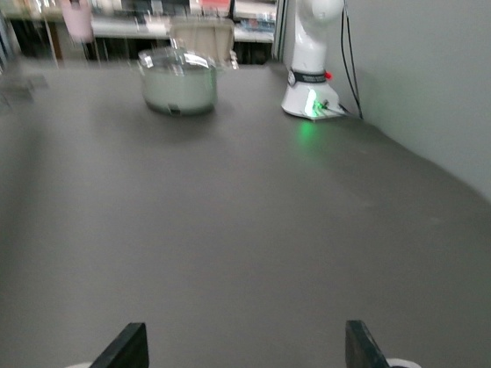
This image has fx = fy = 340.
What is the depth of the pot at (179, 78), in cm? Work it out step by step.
Physical span ≈ 22.4 cm
Edge pixels: (142, 77), (215, 77)
Span in the image = 215 - 142 = 73 px
Distance from the camera = focal length × physical span / span in the image = 340 × 22.4 / 73 = 104.3 cm
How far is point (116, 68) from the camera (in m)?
1.506
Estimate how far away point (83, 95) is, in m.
1.181
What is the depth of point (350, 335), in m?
0.143
